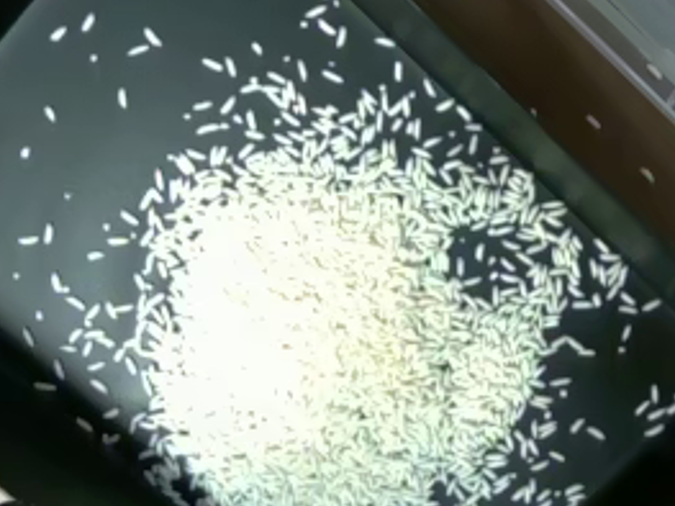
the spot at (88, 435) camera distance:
0.29 m
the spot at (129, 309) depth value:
0.28 m
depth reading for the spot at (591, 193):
0.26 m
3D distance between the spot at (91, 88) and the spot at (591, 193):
0.16 m
